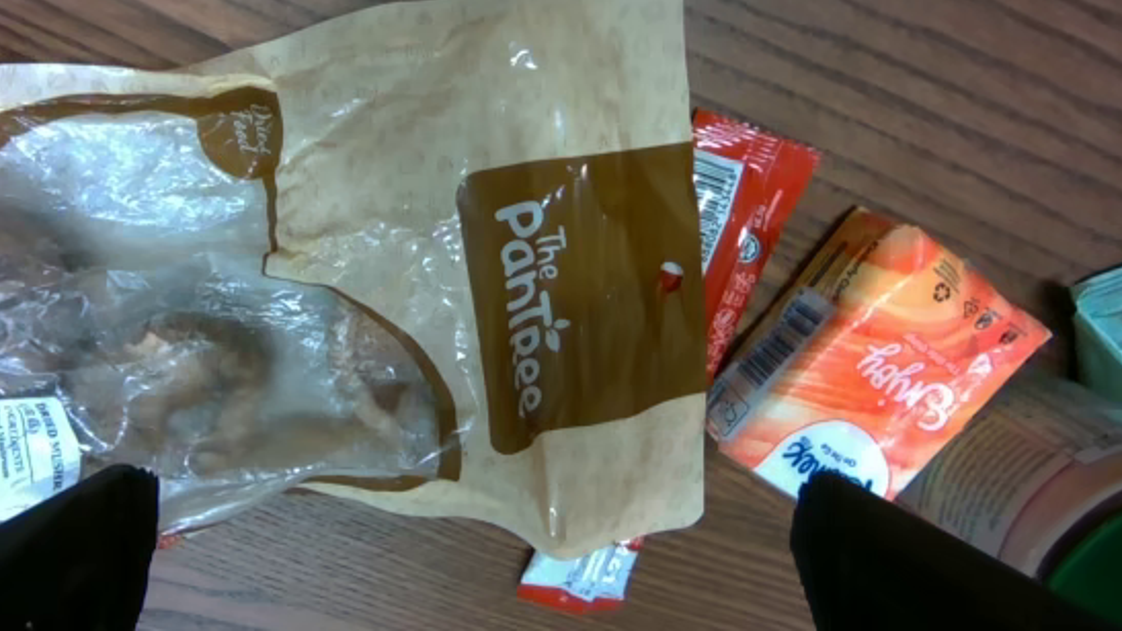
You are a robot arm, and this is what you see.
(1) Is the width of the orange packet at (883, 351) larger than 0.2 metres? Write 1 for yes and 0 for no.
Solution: 0
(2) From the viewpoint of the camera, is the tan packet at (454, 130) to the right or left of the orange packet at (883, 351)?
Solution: left
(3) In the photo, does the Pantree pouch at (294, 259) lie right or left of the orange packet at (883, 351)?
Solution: left
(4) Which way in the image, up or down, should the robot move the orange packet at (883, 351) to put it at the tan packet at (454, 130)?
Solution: up
